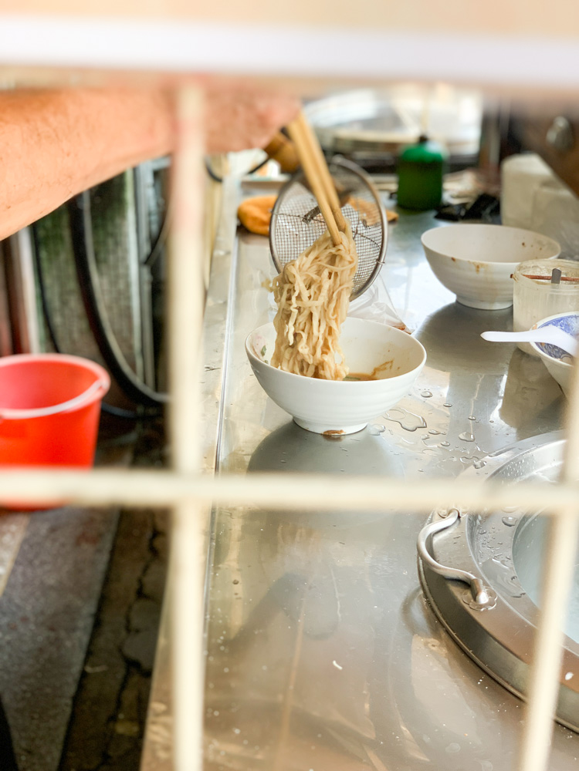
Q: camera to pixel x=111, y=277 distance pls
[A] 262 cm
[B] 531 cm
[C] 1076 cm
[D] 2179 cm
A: A
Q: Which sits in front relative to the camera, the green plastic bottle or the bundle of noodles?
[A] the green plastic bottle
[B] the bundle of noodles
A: B
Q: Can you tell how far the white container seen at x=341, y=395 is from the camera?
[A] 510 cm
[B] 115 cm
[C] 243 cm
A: B
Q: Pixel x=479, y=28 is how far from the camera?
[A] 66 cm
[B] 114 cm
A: A
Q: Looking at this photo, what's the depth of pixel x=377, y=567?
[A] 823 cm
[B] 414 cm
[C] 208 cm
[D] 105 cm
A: D
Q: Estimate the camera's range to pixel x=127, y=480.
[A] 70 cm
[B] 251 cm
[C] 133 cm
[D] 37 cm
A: A
